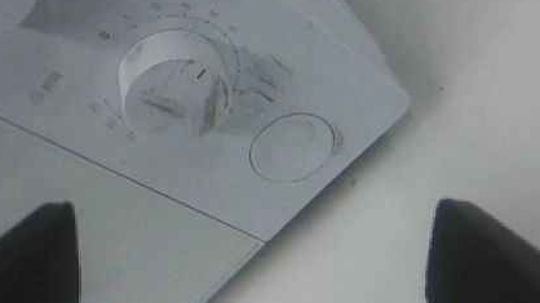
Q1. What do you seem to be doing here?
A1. I seem to be reaching toward the control panel of an appliance, perhaps to work one of its controls.

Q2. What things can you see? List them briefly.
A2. Control panel, dial knob, push button, pale surface, two dark gripper fingers.

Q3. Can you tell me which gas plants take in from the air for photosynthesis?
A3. Plants take in carbon dioxide for photosynthesis.

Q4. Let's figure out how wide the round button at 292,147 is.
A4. 0.036 m

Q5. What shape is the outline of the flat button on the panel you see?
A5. The flat button has a round outline.

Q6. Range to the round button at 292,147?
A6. 0.261 m

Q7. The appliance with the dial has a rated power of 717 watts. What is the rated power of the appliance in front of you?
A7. Its rated power is 717 watts.

